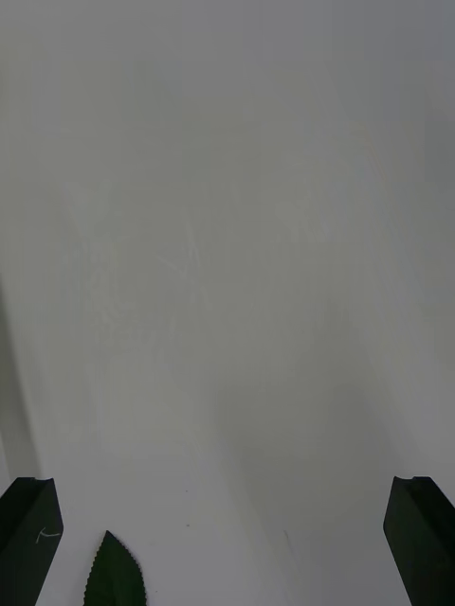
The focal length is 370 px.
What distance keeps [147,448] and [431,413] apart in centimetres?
23.8

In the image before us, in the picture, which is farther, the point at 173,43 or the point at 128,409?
the point at 173,43

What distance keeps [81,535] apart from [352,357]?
24.7cm

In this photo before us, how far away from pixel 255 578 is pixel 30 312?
264 mm

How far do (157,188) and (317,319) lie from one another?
0.550 ft

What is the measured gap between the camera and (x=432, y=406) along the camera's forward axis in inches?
12.45

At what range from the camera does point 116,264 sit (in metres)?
0.29

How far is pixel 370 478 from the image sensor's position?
0.30 m

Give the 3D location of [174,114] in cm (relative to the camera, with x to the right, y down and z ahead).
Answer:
(-4.2, -15.7, 30.5)

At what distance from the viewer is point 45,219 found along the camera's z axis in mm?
282

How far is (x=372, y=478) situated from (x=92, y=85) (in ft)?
1.29

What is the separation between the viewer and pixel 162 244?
11.57 inches

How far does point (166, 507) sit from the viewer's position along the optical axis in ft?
0.91

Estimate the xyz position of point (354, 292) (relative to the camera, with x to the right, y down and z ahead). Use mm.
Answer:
(109, -9, 315)

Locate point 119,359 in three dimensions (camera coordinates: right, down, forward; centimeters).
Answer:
(-8.0, 4.3, 28.1)

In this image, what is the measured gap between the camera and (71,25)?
0.30 m

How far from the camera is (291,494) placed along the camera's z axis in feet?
0.96

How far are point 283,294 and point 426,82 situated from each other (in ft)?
0.82

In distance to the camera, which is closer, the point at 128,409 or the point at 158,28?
the point at 128,409

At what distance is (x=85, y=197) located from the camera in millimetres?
288
